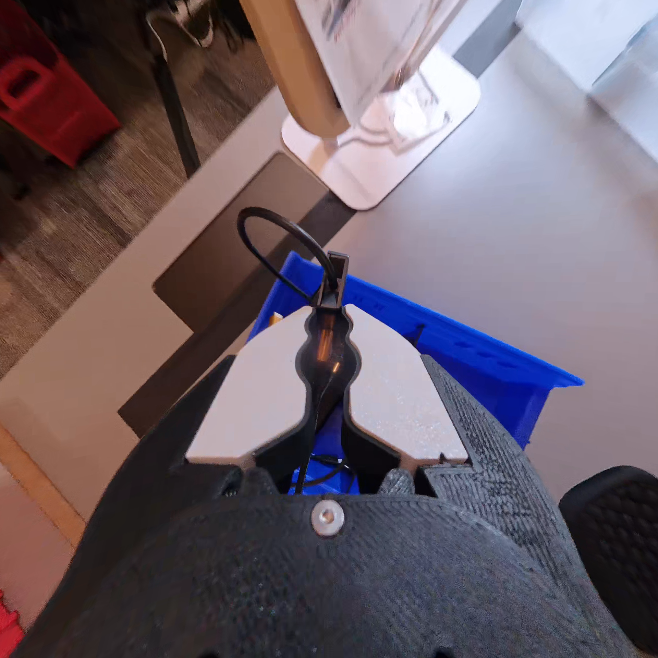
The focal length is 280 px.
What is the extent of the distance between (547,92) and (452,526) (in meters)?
0.519

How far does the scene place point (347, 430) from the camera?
72mm

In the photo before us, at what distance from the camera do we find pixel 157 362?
365 mm

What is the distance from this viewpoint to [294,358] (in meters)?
0.093

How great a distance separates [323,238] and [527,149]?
28.0 centimetres

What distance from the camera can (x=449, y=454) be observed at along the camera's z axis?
0.065m

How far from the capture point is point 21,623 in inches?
12.85

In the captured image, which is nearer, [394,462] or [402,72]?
[394,462]

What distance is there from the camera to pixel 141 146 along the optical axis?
1201mm

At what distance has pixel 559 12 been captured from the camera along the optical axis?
319mm

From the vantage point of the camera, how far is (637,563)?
29.4 centimetres

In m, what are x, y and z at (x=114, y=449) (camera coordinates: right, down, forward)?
(-0.280, 0.158, 0.361)

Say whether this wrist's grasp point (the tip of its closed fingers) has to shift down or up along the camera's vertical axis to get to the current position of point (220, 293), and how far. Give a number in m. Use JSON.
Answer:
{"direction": "up", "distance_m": 0.038}

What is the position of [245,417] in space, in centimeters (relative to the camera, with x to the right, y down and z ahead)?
(-2.2, 2.3, 7.3)

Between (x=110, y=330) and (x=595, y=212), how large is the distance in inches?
25.17

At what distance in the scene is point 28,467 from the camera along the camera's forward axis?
0.357 meters

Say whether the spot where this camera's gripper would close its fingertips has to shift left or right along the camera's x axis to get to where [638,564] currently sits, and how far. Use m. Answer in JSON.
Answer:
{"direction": "right", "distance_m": 0.330}

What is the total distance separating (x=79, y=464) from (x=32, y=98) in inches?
52.23

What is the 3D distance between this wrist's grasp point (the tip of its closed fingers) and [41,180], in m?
1.785

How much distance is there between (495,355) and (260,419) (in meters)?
0.262

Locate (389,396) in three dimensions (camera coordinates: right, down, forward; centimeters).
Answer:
(1.7, 2.0, 8.0)

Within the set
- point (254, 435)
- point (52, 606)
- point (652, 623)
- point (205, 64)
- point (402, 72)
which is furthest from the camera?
point (205, 64)

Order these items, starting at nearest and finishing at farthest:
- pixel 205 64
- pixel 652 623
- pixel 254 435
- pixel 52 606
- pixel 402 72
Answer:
pixel 52 606 < pixel 254 435 < pixel 402 72 < pixel 652 623 < pixel 205 64

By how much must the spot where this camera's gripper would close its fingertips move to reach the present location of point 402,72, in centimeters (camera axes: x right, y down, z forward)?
(5.3, -17.3, 5.2)

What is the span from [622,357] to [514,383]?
14.0cm

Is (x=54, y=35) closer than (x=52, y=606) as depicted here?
No
